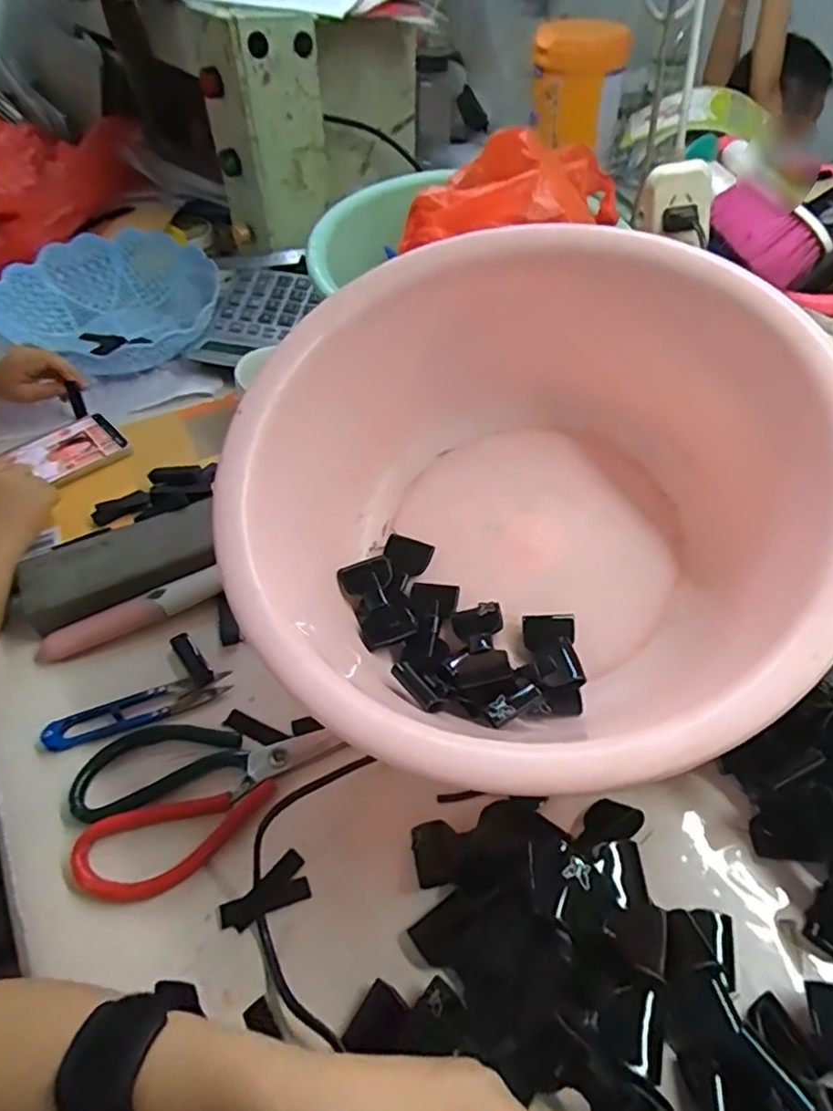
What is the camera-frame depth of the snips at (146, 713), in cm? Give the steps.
Opposite edges: (38, 743), (225, 685)
Real span parallel to the image plane ≈ 13.5 cm
Apparent span = √((225 − 38)² + (743 − 685)²) = 196 px
Focal length ≈ 620 px
Depth = focal length × real span ÷ apparent span = 620 × 13.5 ÷ 196 = 42.7 cm
